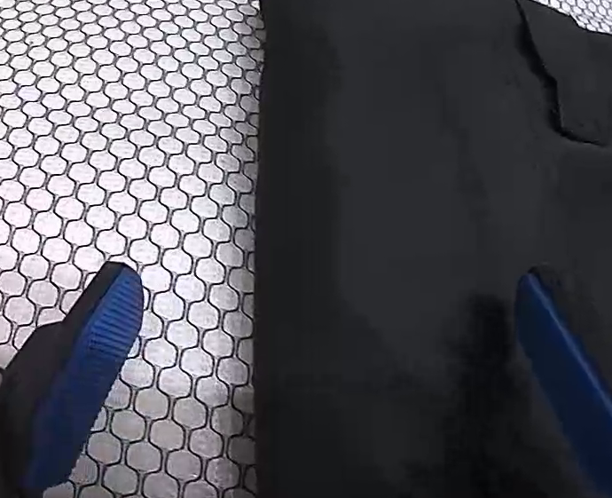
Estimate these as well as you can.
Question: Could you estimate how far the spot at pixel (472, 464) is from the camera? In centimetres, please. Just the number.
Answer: 12.4

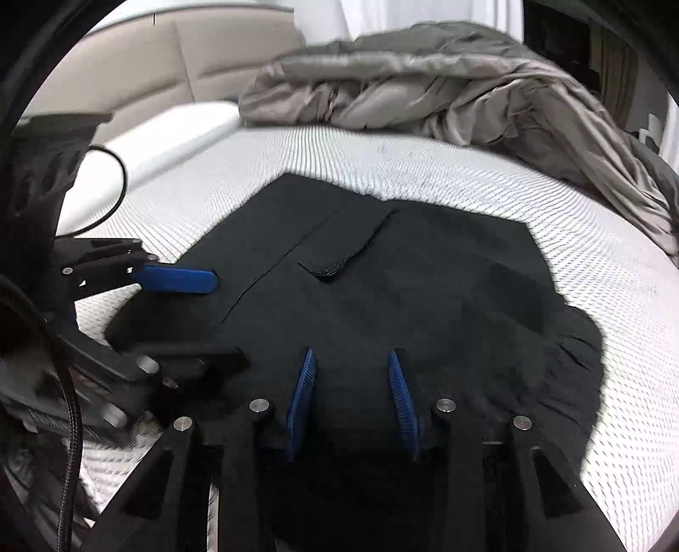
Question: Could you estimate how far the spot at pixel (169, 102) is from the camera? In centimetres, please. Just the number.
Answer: 76.7

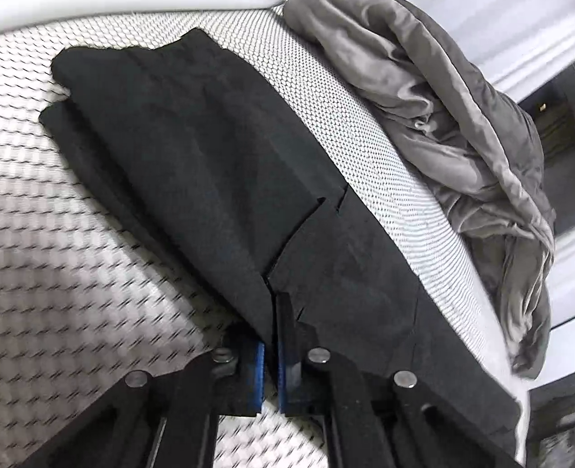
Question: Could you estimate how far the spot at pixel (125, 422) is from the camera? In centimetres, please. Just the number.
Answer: 4.7

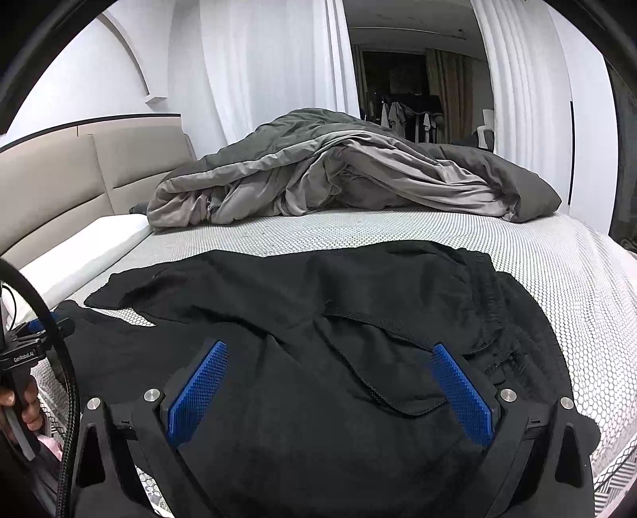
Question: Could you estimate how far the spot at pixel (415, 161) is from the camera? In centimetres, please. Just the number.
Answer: 59.1

